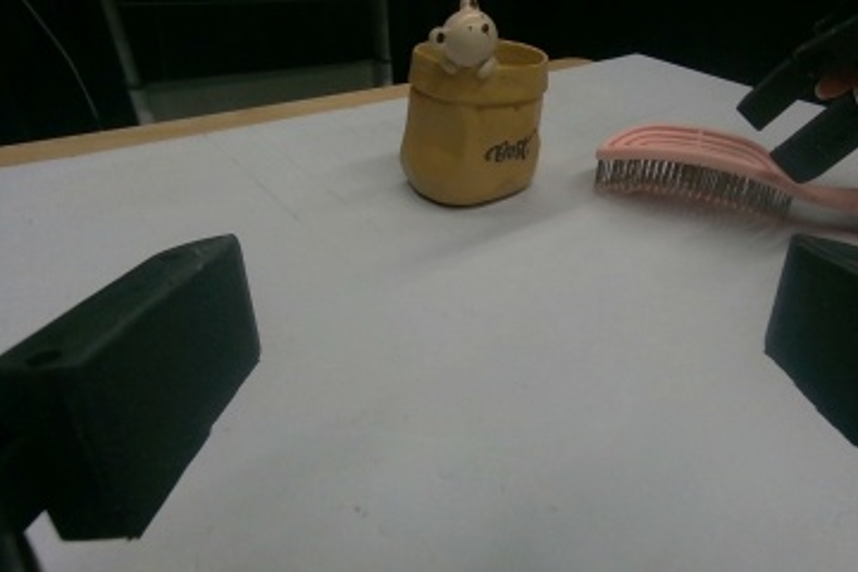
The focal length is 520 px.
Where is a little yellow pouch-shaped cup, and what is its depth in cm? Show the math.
Location: (470, 139)
Edge pixels: (407, 114), (537, 130)
Apparent span = √((537 - 407)² + (130 - 114)²) = 131 px
True span ≈ 7.4 cm
Distance = focal length × true span / apparent span = 520 × 7.4 / 131 = 29.4 cm
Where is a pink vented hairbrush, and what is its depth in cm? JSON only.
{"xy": [692, 163], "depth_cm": 31.4}
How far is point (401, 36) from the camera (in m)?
1.721
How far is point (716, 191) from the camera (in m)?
0.327
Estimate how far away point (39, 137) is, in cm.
131.3
